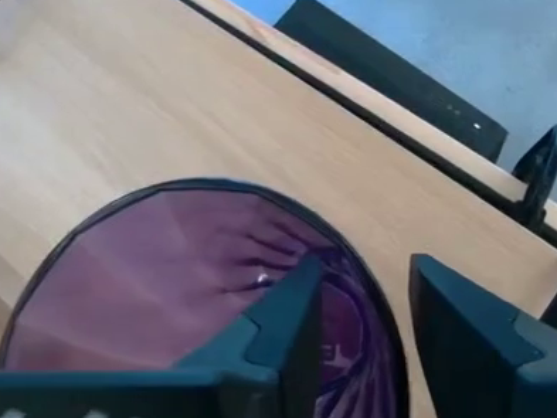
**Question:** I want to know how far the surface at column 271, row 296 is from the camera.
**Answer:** About 8.2 cm

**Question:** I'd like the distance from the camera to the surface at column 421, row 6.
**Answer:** About 134.3 cm

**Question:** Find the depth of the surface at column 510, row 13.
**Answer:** About 127.3 cm

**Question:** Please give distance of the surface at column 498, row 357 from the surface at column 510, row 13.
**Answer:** About 150.5 cm

